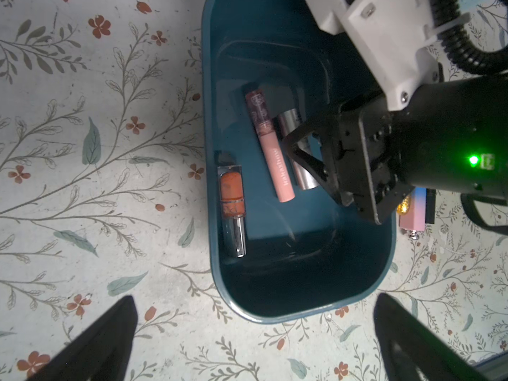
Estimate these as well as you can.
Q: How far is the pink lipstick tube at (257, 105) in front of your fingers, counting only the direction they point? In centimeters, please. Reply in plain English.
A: The approach depth from the fingertips to the pink lipstick tube at (257, 105) is about 16.3 cm.
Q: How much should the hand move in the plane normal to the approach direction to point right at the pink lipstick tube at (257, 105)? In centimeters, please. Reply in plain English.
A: Aligning the claw with the pink lipstick tube at (257, 105) in the gripper's own frame takes 0.4 cm right and 3.7 cm up.
